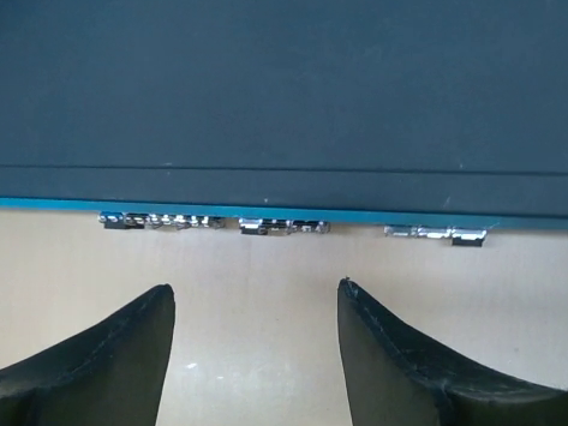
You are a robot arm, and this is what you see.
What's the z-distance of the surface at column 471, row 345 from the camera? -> ~22 centimetres
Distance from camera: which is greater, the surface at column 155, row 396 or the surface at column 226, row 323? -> the surface at column 226, row 323
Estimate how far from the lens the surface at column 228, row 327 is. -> ~25 centimetres
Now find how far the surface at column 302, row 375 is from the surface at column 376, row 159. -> ~12 centimetres
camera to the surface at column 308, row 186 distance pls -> ~20 centimetres
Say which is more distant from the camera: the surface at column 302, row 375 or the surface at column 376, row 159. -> the surface at column 302, row 375
